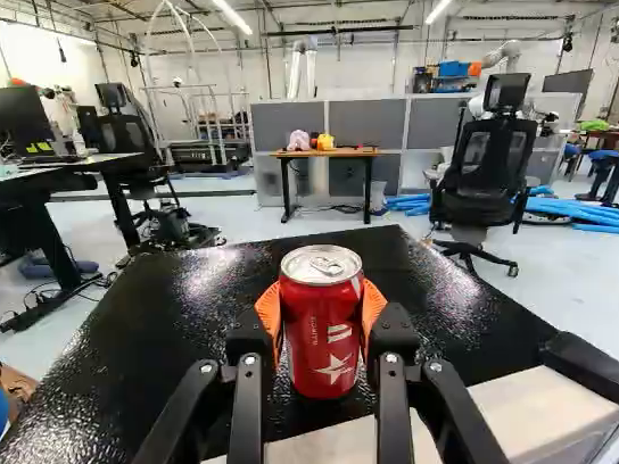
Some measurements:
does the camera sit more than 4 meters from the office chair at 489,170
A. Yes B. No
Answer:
B.
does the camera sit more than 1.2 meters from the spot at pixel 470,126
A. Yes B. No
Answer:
A.
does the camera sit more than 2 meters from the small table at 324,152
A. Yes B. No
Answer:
A.
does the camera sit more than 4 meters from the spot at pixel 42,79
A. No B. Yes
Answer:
B.
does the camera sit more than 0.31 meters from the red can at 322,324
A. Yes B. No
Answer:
B.
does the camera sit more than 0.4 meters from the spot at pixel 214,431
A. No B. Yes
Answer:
A.
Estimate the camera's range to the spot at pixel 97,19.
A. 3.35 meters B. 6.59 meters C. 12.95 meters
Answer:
B.
